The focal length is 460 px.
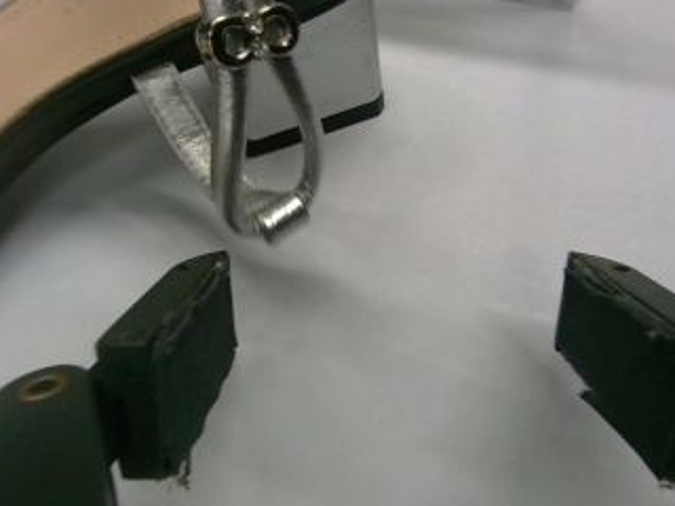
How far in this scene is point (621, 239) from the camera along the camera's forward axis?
0.411 feet

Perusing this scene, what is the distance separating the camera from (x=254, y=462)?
10.1cm

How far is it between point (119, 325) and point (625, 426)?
8.0 cm

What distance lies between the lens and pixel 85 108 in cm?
10.8

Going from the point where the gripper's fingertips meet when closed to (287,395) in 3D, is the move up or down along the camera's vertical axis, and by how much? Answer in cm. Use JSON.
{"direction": "down", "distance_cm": 2.7}

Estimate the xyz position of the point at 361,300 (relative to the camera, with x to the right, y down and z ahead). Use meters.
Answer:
(0.006, 0.012, 0.119)

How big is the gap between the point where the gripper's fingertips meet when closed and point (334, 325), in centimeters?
1.9

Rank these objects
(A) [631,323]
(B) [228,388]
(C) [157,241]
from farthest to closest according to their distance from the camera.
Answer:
(C) [157,241]
(B) [228,388]
(A) [631,323]

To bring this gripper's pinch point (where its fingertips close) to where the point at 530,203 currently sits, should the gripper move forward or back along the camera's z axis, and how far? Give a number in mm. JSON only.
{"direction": "forward", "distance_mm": 20}

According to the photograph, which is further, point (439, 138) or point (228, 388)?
point (439, 138)

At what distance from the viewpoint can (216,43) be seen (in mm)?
68

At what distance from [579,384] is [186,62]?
119 millimetres

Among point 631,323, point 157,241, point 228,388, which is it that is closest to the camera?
point 631,323

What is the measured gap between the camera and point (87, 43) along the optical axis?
107mm

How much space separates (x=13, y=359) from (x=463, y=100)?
5.86 inches

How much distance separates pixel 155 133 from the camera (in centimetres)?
14.8

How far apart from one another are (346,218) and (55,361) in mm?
82

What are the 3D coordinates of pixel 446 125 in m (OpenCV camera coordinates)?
(0.035, -0.041, 0.147)

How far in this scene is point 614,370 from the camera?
2.93 inches

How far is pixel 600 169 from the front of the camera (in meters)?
0.137

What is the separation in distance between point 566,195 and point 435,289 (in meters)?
0.052

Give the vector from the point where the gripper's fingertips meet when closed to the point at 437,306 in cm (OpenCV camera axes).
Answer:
(1.3, 0.7, 0.6)

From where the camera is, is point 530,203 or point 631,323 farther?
point 530,203

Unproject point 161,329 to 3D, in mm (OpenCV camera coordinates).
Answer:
(-24, 10, 63)

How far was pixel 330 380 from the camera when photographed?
10.9 cm

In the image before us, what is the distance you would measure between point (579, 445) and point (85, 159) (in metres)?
0.157

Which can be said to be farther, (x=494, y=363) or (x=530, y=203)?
(x=530, y=203)
